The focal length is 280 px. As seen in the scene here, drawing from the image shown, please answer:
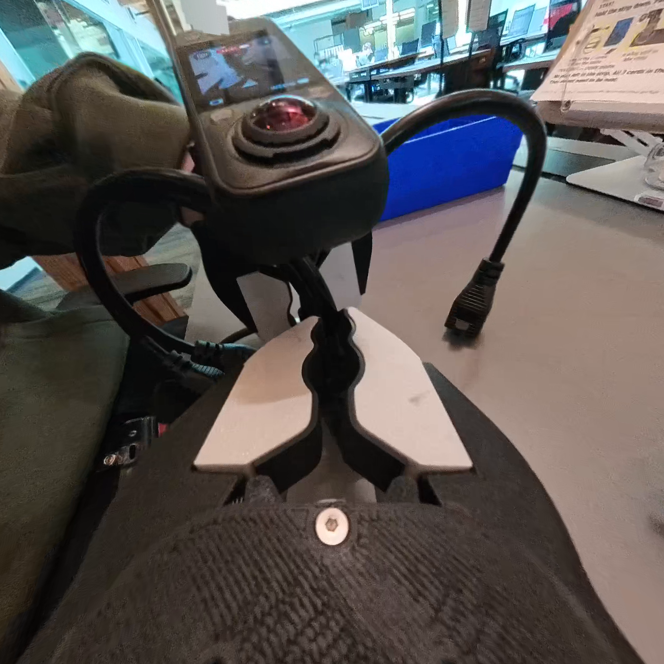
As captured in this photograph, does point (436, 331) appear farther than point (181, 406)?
Yes

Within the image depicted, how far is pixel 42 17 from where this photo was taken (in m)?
3.50

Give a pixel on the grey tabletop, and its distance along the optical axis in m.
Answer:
[574,359], 0.210 m

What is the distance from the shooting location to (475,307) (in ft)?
0.73

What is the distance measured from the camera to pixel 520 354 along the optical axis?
22.3 cm

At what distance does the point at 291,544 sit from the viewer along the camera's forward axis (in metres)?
0.05

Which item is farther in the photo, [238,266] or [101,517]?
[101,517]

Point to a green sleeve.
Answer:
(90,144)

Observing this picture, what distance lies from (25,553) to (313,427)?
10.24 inches

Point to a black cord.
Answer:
(316, 287)

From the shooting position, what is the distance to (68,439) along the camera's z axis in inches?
9.31

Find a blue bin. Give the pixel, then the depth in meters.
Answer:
(449, 162), 0.409 meters

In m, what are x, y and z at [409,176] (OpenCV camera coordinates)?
(0.115, -0.229, 0.411)

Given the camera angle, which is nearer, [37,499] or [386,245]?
[37,499]

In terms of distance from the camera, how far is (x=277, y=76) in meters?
0.08

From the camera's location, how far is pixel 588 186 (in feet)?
1.29

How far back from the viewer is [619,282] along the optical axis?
25.8cm

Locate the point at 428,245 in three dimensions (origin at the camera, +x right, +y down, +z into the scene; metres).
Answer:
(0.129, -0.116, 0.372)

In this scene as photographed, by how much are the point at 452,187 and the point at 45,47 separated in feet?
20.04

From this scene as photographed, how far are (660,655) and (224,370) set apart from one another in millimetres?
258

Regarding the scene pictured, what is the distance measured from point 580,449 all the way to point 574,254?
0.23 metres
